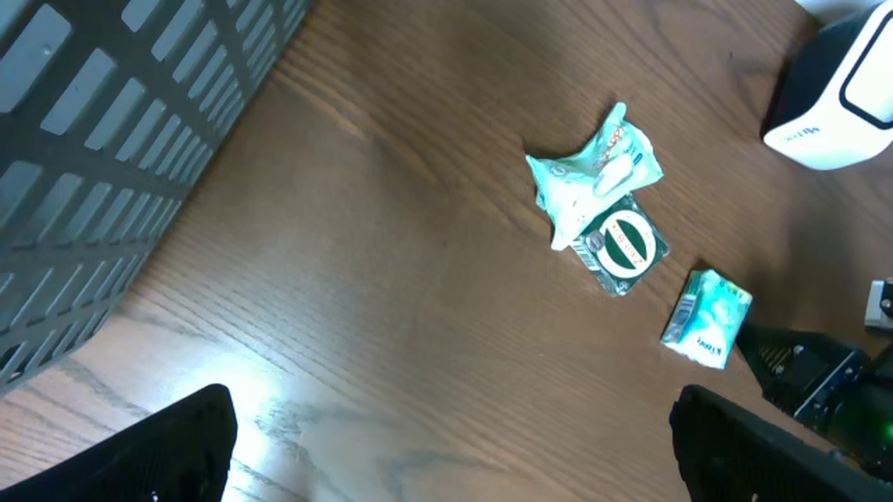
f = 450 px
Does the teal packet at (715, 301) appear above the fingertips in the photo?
yes
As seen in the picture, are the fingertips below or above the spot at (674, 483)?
above
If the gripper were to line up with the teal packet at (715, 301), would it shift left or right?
right
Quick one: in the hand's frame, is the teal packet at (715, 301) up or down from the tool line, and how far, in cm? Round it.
down: 14
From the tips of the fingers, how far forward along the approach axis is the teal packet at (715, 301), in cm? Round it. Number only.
26
